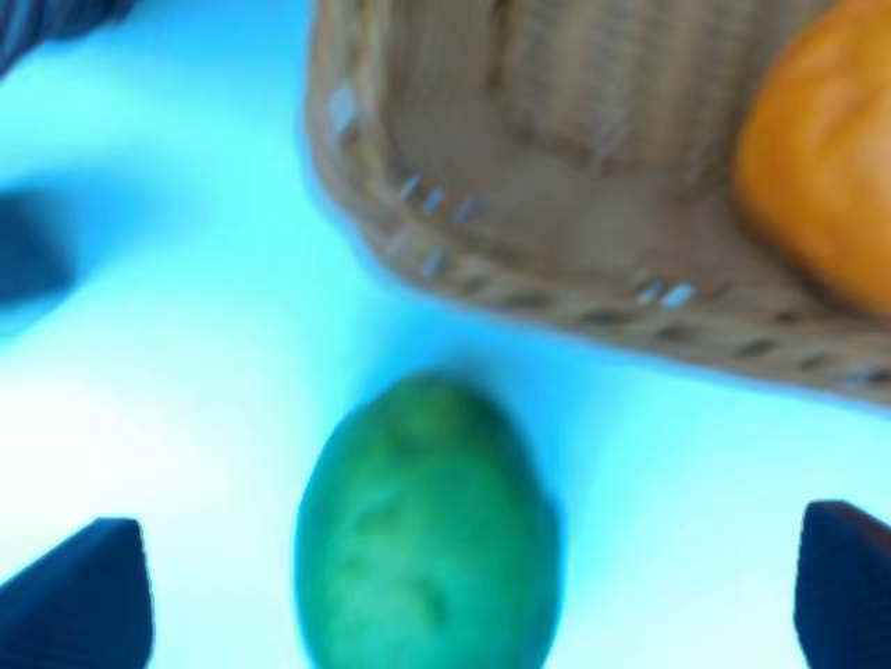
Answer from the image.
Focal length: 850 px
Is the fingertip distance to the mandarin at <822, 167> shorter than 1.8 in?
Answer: no
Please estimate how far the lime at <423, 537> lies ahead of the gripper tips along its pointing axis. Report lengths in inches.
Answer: roughly 2.1 in
